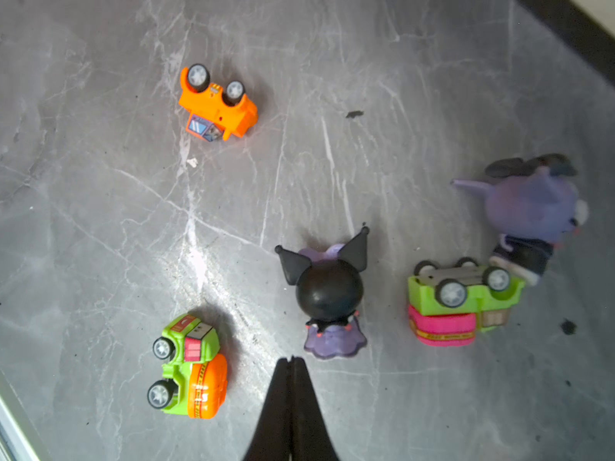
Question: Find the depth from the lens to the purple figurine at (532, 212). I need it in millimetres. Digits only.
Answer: 129

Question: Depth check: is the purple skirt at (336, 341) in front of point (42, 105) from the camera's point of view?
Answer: Yep.

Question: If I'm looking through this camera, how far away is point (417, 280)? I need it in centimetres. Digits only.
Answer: 14.9

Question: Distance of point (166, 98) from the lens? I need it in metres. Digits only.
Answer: 0.173

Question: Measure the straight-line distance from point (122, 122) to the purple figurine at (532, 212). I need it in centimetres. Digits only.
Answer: 25.0

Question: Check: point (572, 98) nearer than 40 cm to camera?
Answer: Yep.

